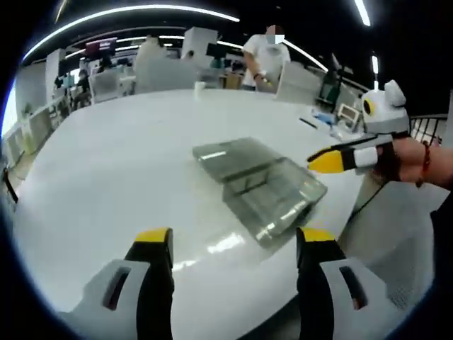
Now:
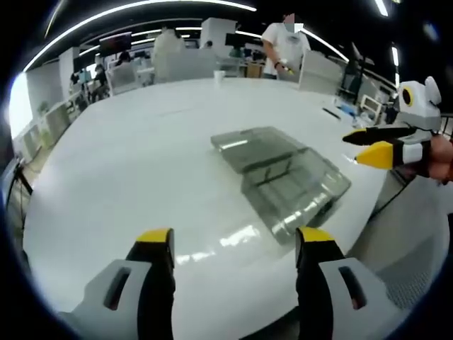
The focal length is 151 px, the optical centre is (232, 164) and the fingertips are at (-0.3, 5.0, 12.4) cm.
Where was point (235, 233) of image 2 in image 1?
[219, 239]
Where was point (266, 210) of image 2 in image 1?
[248, 217]
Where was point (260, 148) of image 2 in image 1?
[239, 159]
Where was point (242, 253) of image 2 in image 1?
[229, 258]
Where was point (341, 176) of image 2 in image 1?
[318, 182]
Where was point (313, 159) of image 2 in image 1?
[290, 167]
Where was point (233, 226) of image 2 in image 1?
[217, 233]
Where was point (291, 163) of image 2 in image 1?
[269, 173]
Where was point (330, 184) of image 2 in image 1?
[307, 191]
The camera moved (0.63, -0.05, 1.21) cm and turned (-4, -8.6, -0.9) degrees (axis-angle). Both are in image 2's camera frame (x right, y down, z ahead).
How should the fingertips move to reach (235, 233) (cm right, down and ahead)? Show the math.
In image 1: (219, 239)
Lens distortion: small
Corrected for the turn = (219, 239) rotated by (4, 8.6, 0.9) degrees = (241, 226)
Disparity in y = 226 − 233 = -7 px, too small to triangulate
Estimated depth ≈ 18.6 cm
Right of the camera ≈ 0.3 cm
Down from the camera ≈ 9.1 cm
From the fingertips = (right, down, depth) − fingertips = (0.3, 9.1, 18.6) − (-0.3, 5.0, 12.4) = (0.6, 4.1, 6.2) cm
Between the fingers? no
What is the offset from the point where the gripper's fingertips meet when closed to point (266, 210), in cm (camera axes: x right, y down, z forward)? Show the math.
In image 1: (248, 217)
Lens distortion: small
Corrected for the turn = (248, 217) rotated by (4, 8.6, 0.9) degrees = (270, 207)
Disparity in x = 270 − 266 = 4 px, too small to triangulate
Estimated depth ≈ 17.4 cm
Right of the camera ≈ 4.1 cm
Down from the camera ≈ 5.6 cm
From the fingertips = (right, down, depth) − fingertips = (4.1, 5.6, 17.4) − (-0.3, 5.0, 12.4) = (4.4, 0.6, 5.0) cm
Between the fingers? no
